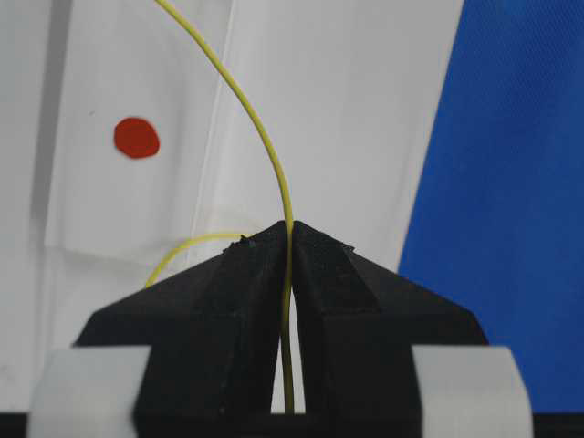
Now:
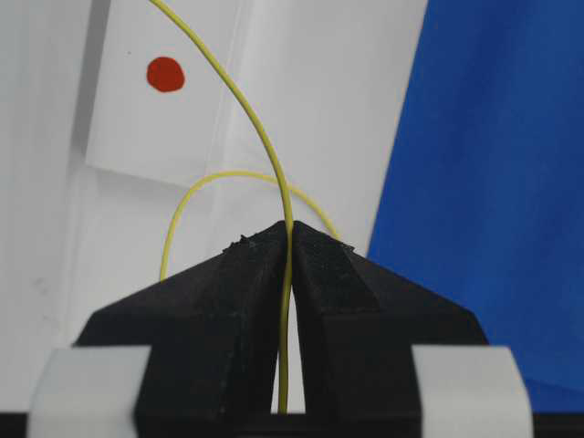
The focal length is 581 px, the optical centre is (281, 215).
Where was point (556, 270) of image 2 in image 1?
out of view
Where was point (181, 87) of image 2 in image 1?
[154, 152]
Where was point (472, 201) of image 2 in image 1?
[506, 263]
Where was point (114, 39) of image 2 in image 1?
[71, 98]
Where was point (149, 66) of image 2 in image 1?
[116, 128]
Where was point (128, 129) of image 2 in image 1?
[94, 203]
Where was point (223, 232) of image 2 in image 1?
hidden
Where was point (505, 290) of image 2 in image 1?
[543, 360]
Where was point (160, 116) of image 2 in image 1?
[132, 187]
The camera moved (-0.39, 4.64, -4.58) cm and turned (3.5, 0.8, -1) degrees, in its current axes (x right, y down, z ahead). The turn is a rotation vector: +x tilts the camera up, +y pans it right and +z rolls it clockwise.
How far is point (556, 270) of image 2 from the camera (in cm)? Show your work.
Match in image 1: out of view, so can't triangulate
Depth ≈ 31.3 cm
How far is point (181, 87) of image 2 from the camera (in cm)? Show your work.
Match in image 1: (154, 152)
Lens distortion: small
Corrected for the turn = (154, 152) rotated by (-3.5, -0.8, 1) degrees = (147, 185)
Parallax in y = 185 − 87 = 98 px
Pixels from centre = 185 − 215 = -30 px
Depth = (focal length × move down − pixels from centre × move ahead) / parallax = (581 × 4.64 − (-30) × (-4.58)) / 98 = (2695.84 − 137.4) / 98 = 2558.44 / 98 = 26.1 cm
